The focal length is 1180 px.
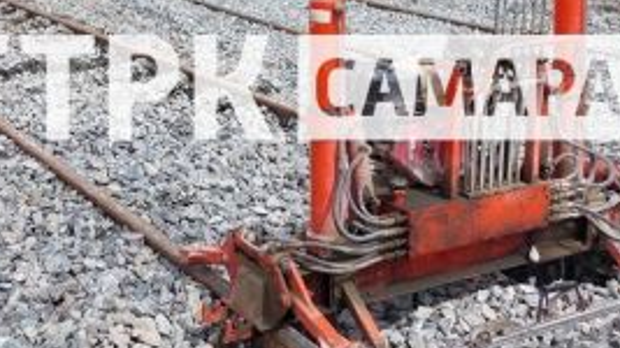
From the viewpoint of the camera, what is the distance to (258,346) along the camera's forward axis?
15.5 ft

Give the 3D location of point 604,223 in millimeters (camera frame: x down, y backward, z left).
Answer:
(212, -5193, -1272)

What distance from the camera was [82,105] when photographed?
28.1 feet

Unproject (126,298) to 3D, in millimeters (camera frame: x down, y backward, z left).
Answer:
(549, -5254, 815)

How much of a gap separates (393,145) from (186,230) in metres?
1.49

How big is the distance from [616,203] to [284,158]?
2.38m

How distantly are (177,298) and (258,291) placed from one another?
80 centimetres

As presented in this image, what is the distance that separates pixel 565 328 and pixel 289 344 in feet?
3.59

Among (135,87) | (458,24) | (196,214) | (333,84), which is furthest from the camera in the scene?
(458,24)

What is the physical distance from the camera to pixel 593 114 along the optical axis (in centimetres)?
813

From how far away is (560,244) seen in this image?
5286 millimetres

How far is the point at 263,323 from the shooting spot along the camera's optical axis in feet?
14.9

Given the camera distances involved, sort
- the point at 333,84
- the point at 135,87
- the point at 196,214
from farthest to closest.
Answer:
the point at 135,87, the point at 196,214, the point at 333,84

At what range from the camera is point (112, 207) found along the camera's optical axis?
6.25m

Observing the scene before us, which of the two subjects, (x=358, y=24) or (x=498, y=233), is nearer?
(x=498, y=233)

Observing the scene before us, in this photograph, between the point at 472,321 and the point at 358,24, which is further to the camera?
the point at 358,24

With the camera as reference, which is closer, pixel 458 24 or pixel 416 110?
pixel 416 110

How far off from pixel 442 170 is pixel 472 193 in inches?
6.2

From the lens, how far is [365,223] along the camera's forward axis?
4624 millimetres

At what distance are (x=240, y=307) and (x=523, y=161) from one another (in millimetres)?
1365

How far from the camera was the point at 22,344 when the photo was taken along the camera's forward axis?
4868 millimetres

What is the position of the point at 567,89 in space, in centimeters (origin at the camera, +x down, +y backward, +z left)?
(-36, -509, -110)

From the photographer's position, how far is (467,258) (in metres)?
5.03
